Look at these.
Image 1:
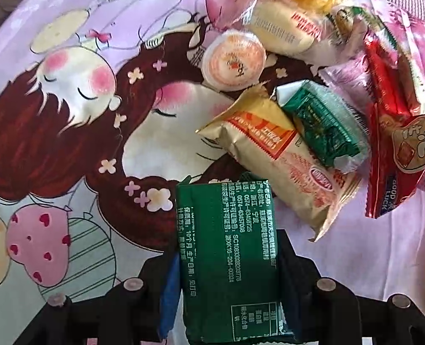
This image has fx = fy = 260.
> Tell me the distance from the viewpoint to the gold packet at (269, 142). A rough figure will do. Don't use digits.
five inches
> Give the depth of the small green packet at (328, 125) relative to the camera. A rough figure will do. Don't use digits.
five inches
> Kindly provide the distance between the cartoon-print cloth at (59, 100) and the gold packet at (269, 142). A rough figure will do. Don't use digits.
seven inches
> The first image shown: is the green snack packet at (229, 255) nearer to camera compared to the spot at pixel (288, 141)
yes
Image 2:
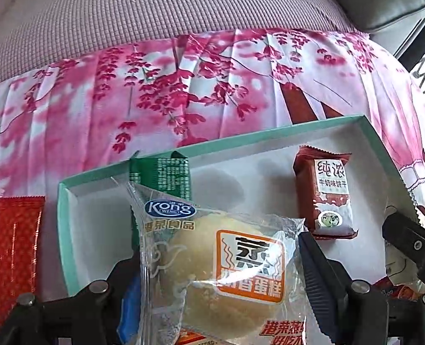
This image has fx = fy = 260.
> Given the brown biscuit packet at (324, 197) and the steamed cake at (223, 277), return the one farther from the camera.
the brown biscuit packet
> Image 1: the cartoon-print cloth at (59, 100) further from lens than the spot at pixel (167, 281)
yes
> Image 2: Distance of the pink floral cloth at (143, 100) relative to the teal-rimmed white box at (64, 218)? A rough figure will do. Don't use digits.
five inches
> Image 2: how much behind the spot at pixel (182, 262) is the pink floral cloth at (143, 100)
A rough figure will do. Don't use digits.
six inches
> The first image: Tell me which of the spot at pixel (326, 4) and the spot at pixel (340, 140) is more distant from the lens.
the spot at pixel (326, 4)
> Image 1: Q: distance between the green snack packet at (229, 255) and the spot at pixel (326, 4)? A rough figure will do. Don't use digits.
nine inches
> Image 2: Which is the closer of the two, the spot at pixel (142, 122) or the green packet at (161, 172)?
the green packet at (161, 172)
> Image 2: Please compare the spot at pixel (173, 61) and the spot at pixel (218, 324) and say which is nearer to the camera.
the spot at pixel (218, 324)
